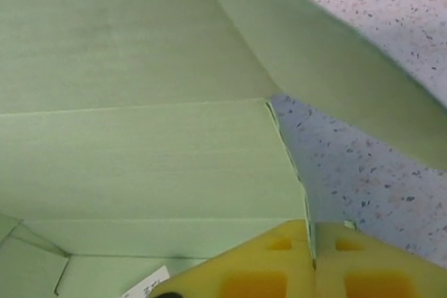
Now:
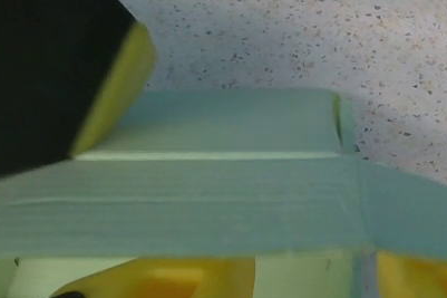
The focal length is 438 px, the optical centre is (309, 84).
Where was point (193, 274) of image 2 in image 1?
on the gripper
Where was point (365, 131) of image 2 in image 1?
[362, 206]
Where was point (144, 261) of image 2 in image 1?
on the gripper
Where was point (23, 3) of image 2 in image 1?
moved
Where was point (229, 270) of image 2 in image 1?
on the gripper
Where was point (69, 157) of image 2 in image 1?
moved
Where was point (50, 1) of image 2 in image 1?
out of view
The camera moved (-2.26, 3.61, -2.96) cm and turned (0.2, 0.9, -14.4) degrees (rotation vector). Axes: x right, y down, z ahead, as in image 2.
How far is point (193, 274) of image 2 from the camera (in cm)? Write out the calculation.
In image 1: it moves with the camera, so can't triangulate
Estimated depth ≈ 7.1 cm
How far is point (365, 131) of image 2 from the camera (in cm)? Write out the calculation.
In image 1: (362, 206)
Lens distortion: small
Corrected for the turn = (362, 206) rotated by (-0.2, -0.9, 14.4) degrees = (323, 216)
Disparity in y = 216 − 131 = 85 px
Pixels from centre = 216 − 84 = 132 px
Depth = (focal length × move down − pixels from centre × move ahead) / disparity = (438 × 3.61 − 132 × (-2.96)) / 85 = (1581.18 − (-390.72)) / 85 = 1971.9 / 85 = 23.2 cm
